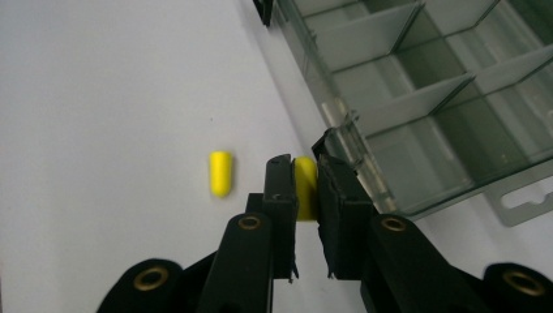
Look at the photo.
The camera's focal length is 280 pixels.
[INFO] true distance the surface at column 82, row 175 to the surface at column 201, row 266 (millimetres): 143
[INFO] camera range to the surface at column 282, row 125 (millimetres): 173
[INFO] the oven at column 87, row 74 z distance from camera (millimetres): No oven in this image.
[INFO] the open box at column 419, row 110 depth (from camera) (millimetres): 155
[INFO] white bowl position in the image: Not visible.
